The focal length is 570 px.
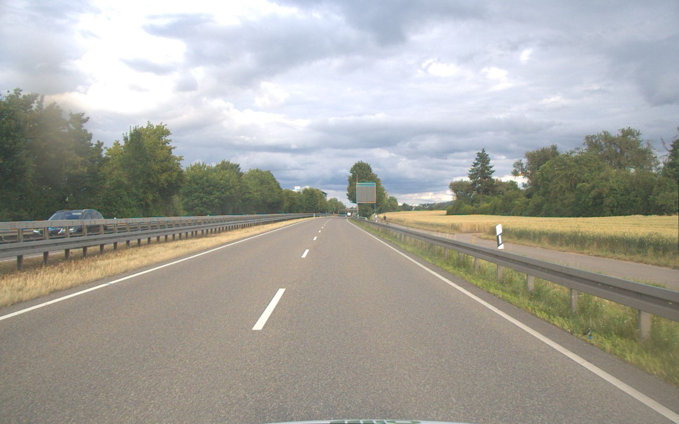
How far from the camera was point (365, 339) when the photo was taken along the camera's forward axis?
22.6 feet

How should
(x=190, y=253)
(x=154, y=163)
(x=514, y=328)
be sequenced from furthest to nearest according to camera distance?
(x=154, y=163) > (x=190, y=253) > (x=514, y=328)

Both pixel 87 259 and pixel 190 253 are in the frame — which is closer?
pixel 87 259

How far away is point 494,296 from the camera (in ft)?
34.8

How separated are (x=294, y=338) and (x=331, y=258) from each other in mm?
12226

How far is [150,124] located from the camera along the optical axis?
63.7m

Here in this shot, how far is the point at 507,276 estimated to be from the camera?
41.4ft

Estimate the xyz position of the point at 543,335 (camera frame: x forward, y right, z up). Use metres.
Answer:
(7.25, 2.52, -1.53)

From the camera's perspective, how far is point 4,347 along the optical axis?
6.40 meters

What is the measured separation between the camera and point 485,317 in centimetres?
841

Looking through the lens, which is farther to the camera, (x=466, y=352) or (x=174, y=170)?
(x=174, y=170)

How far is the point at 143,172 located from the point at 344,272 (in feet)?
157

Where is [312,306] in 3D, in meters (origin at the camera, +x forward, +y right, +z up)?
(9.34, -0.54, -1.53)

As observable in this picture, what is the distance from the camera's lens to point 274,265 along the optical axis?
16.4 meters

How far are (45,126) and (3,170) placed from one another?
6.27 meters

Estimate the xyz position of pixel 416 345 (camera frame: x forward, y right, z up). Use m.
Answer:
(6.69, 0.83, -1.52)

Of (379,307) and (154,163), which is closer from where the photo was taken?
(379,307)

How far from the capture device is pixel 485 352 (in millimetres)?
6428

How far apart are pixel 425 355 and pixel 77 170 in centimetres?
4188

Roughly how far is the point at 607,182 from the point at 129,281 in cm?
7295

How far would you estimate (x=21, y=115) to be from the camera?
1522 inches

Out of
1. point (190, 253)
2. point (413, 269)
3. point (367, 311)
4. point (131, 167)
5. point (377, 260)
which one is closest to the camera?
point (367, 311)

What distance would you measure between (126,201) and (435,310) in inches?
1985
